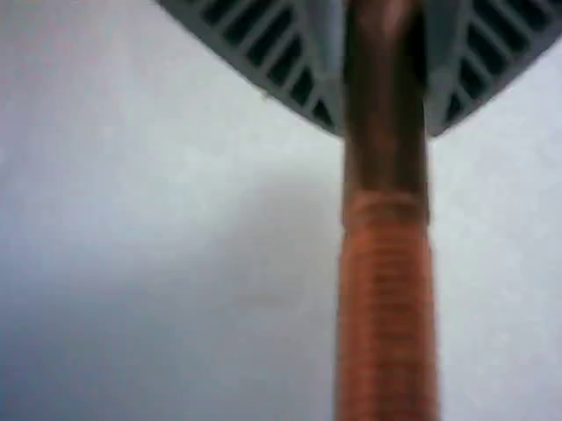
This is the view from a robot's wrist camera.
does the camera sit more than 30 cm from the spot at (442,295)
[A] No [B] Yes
A
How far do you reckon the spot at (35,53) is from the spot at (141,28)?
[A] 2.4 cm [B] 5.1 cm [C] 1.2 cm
B
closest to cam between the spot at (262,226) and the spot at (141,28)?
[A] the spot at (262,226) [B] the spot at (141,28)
B
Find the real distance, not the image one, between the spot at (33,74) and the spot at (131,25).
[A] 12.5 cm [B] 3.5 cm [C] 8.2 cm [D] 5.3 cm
D
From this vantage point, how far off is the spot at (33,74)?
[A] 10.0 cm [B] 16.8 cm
B
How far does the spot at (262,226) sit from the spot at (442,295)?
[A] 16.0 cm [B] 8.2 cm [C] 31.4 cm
B
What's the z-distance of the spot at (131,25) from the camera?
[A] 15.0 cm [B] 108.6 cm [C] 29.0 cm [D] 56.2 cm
A
